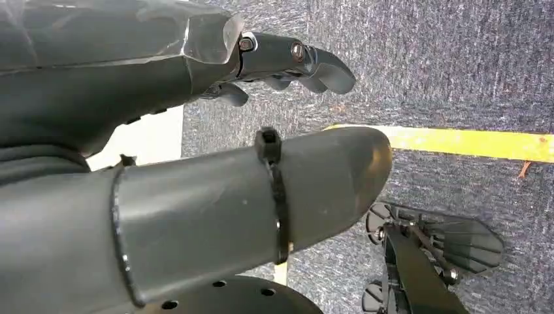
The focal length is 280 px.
> Estimate the distance that separates point x=360, y=119 and point x=397, y=79. Measure in m.
Straight line: 0.109 m.
> What's the depth to point x=397, y=79? Measure in m.
Depth: 0.564 m.
> please estimate depth for point x=447, y=90
Measure in m.
Roughly 0.507 m.
> Depth to point x=360, y=119, please. Measure in m.
0.620 m or so.
> Point x=524, y=55 — depth? Measure in m.
It's roughly 0.437 m from the lens.
